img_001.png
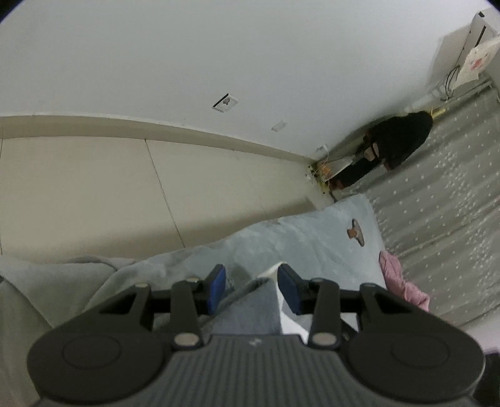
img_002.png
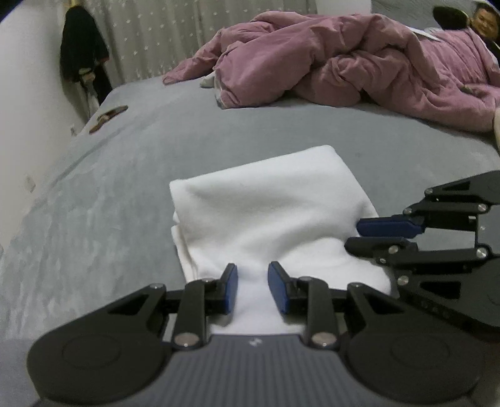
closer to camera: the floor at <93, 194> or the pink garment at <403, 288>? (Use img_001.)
The floor, by the look of it.
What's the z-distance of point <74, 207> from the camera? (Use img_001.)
Close to 50.6cm.
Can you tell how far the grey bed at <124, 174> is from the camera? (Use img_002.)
Roughly 31.7cm from the viewpoint.
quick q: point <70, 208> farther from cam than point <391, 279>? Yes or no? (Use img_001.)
No
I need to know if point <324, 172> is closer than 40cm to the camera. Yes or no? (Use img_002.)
Yes
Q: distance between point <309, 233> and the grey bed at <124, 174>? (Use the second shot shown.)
Straight line: 29.4cm.
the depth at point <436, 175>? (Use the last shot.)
24.3cm or so.
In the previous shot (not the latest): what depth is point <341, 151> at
Around 235.6cm.
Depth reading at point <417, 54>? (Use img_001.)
Somewhere near 99.2cm.
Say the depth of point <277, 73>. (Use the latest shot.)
It's roughly 41.3cm from the lens.
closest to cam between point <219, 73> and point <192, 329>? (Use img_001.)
The closer one is point <192, 329>.
